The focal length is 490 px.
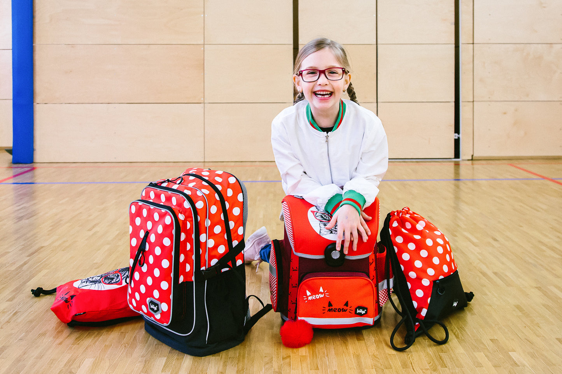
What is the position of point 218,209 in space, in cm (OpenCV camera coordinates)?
(-18, 6, 141)

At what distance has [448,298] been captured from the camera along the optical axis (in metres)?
1.56

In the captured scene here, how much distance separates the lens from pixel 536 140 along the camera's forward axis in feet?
18.9

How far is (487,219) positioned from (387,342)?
67.5 inches

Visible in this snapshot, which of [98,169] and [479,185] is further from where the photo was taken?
[98,169]

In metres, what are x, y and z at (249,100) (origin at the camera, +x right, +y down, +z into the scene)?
(-0.36, -1.00, 5.71)

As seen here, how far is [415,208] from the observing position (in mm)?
3195

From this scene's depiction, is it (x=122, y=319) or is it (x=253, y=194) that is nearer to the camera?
(x=122, y=319)

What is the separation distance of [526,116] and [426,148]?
3.90 feet

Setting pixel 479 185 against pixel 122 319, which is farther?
pixel 479 185

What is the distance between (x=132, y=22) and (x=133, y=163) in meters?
1.59

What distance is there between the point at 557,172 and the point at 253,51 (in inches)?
134

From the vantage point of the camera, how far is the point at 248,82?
570cm

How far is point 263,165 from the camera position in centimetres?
549

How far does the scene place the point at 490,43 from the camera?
564 cm

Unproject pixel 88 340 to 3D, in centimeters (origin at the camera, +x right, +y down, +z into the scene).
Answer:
(-58, 46, 148)

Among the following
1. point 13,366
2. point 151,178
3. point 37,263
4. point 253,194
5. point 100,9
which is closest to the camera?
point 13,366

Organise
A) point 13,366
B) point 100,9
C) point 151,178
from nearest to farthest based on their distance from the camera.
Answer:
1. point 13,366
2. point 151,178
3. point 100,9

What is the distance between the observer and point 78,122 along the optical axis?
5684 mm

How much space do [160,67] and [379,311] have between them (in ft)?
15.5

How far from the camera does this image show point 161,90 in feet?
18.6

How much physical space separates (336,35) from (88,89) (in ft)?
9.49

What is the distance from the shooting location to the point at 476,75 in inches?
223
